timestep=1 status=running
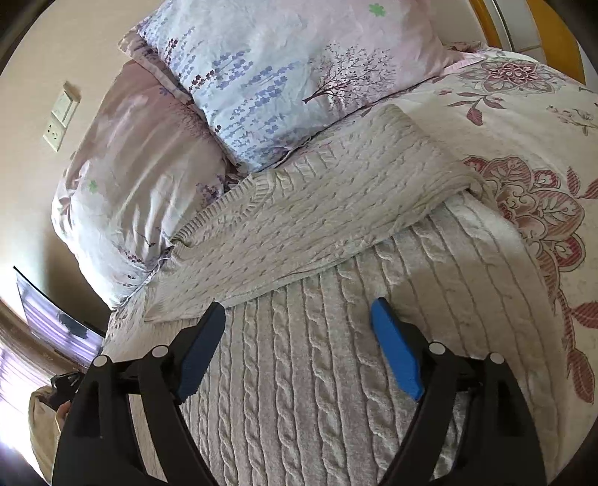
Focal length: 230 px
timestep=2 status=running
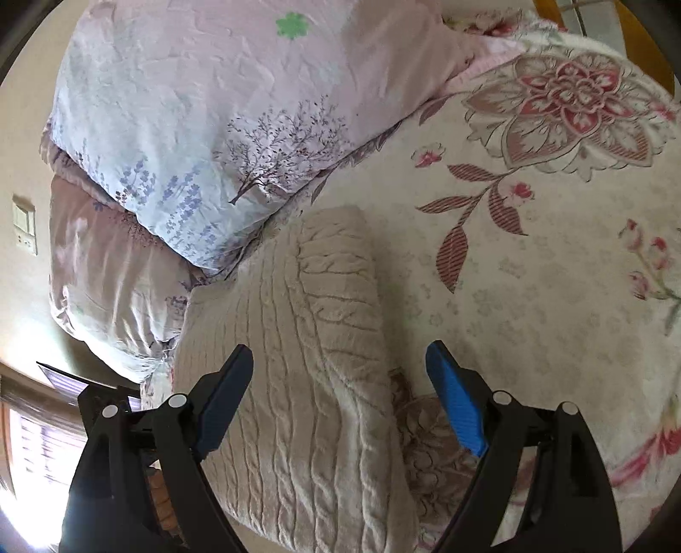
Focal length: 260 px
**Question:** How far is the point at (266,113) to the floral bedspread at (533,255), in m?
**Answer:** 0.203m

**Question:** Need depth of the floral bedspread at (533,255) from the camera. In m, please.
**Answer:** 0.105m

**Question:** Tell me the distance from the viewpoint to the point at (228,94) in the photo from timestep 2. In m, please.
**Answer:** 0.149m

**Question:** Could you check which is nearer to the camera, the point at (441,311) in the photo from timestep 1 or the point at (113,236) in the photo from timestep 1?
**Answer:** The point at (441,311) in the photo from timestep 1

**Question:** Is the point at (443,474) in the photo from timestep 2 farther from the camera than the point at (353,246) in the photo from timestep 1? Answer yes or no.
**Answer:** No

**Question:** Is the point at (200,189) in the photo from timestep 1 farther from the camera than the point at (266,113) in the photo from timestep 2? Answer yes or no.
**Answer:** Yes

